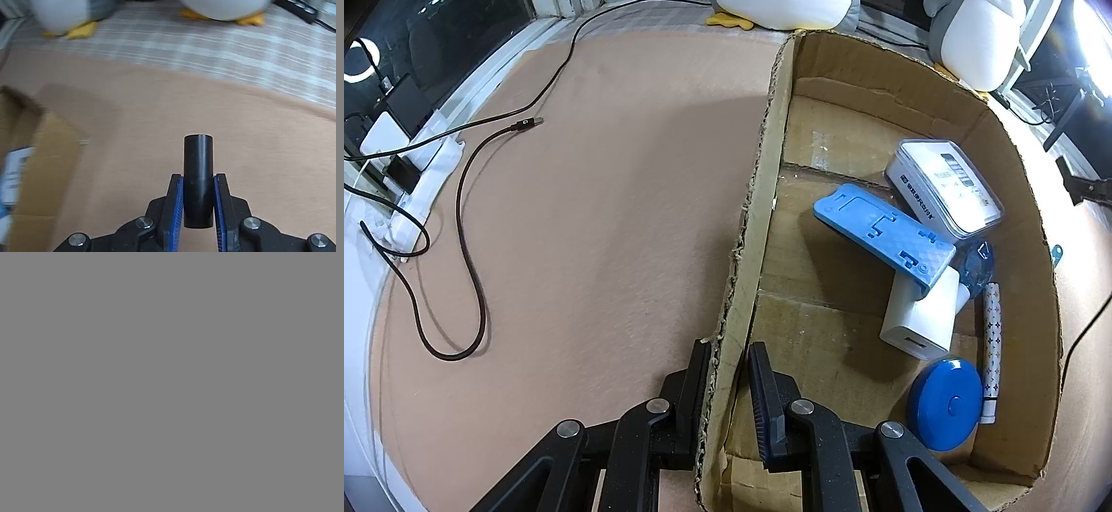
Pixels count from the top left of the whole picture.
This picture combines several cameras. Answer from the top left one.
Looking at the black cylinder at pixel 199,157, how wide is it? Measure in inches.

0.6

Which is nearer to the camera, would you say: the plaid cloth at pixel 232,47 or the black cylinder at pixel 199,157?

black cylinder

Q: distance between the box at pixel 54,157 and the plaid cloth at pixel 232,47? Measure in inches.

8.5

